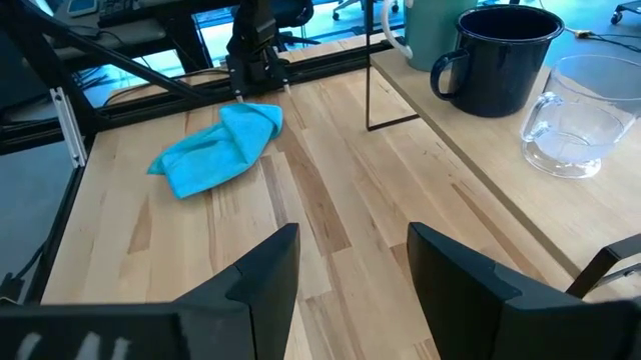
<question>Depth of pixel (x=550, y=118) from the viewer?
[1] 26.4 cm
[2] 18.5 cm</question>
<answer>[1]</answer>
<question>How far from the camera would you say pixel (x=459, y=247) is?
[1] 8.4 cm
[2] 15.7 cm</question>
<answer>[1]</answer>
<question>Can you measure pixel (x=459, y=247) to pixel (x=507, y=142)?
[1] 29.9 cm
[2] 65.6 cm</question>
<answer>[1]</answer>
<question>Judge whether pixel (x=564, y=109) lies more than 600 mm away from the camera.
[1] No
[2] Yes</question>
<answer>[1]</answer>
